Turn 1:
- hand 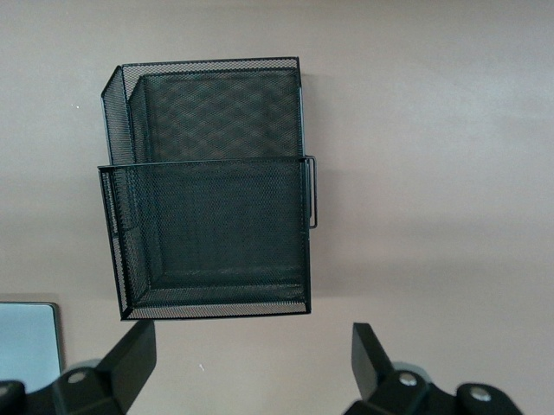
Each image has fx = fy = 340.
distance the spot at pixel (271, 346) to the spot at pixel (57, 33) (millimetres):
617
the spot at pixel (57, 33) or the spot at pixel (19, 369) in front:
spot at pixel (57, 33)
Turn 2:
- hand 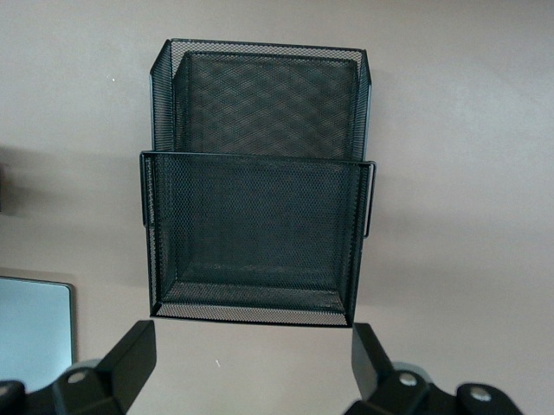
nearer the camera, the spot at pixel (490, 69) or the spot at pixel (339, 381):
spot at pixel (490, 69)
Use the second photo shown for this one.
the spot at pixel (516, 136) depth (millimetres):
496
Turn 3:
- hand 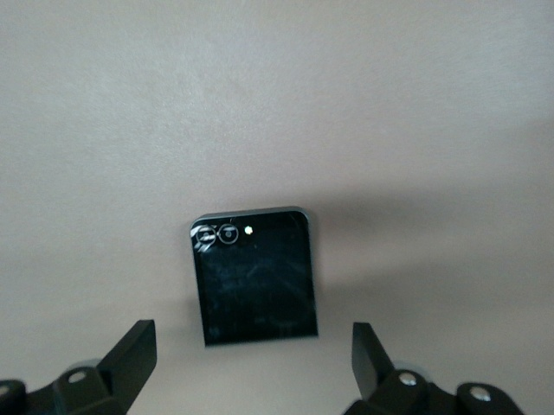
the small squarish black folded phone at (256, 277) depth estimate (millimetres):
207
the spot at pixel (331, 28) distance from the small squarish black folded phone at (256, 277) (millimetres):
157
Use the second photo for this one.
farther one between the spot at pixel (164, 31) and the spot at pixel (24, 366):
spot at pixel (24, 366)
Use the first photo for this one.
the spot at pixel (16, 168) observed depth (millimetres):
544
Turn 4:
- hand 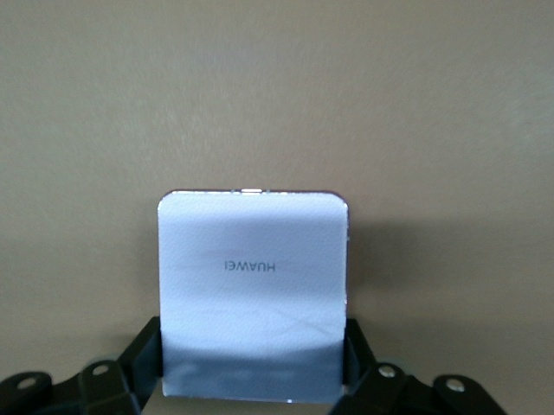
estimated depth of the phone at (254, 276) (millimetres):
130
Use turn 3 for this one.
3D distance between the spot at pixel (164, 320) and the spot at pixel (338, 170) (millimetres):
151
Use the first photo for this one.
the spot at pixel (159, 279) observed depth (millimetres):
545
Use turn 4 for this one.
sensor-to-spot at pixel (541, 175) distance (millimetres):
156
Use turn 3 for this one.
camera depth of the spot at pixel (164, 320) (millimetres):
222
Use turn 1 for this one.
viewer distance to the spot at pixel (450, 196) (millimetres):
552
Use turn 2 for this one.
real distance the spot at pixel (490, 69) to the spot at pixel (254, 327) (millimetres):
540
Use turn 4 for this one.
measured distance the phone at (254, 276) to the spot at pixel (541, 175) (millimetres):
142
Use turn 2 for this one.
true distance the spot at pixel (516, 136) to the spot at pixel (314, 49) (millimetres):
327
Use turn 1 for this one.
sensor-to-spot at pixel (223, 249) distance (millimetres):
563
